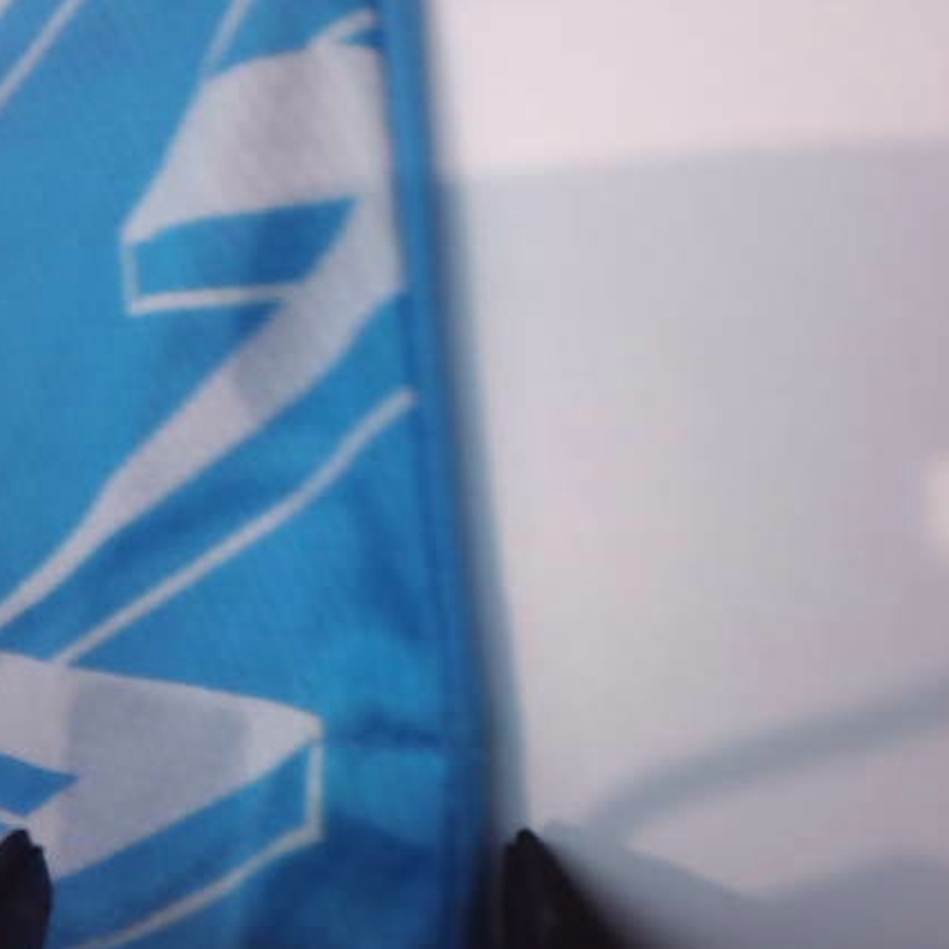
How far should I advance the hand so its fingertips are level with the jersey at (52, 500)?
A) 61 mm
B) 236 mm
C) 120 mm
A)

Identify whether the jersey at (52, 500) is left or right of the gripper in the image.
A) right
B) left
B)

